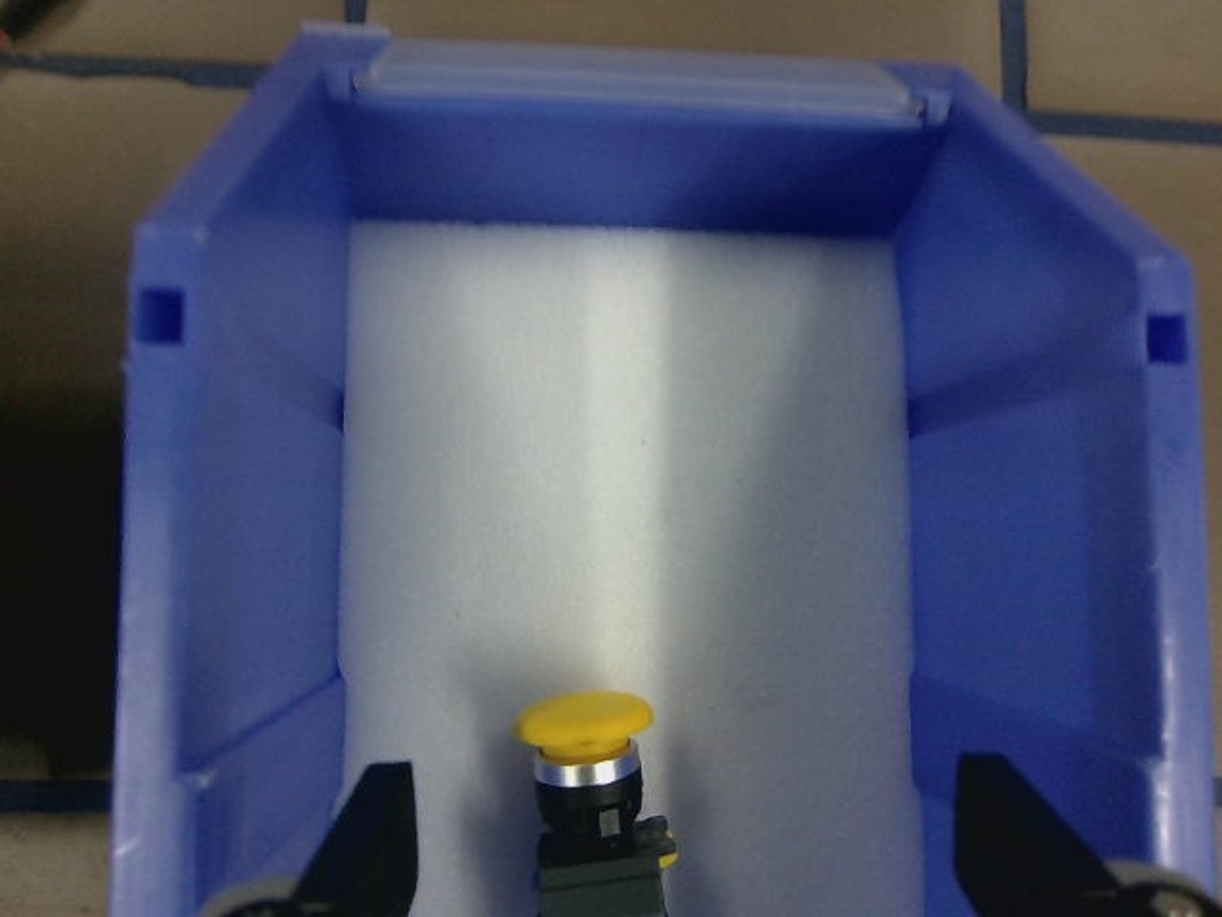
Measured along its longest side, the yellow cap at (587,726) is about four centimetres.
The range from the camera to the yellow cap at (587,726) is twenty-four centimetres.
